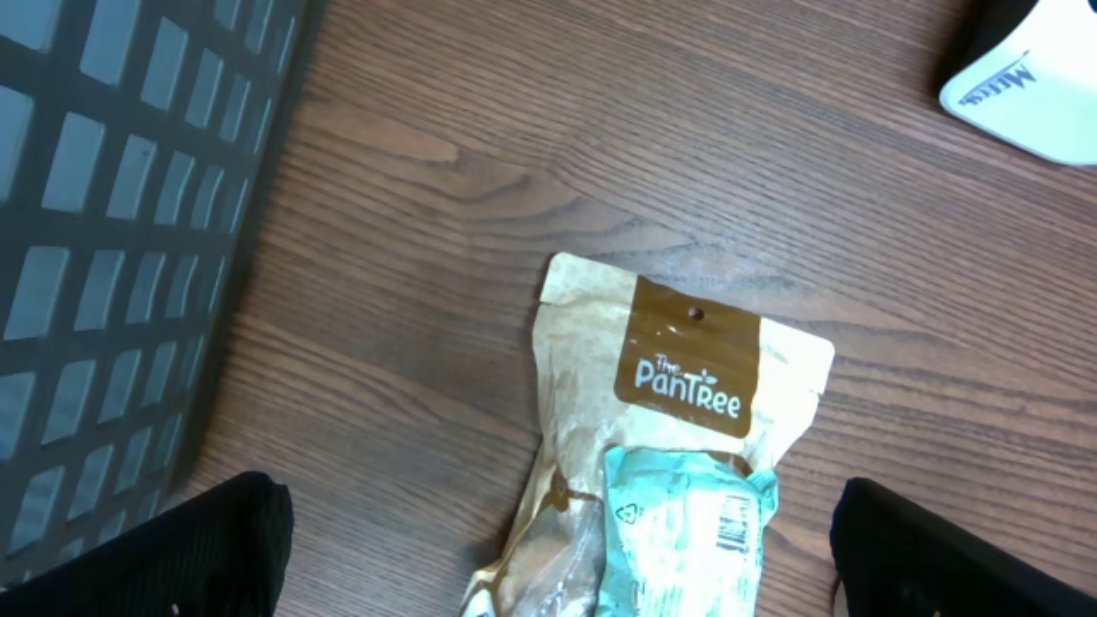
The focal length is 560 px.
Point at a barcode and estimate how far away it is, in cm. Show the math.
Pixel: (732, 532)
Edge pixels: (731, 549), (738, 495)
Size in the image = sqrt((738 - 731)**2 + (549 - 495)**2) = 54 px
True size ~ 2.3 cm
Depth = focal length * true size / size in the image = 560 * 2.3 / 54 = 23.9 cm
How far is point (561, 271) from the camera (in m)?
0.274
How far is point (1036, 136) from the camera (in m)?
0.268
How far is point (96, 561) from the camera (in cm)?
6.4
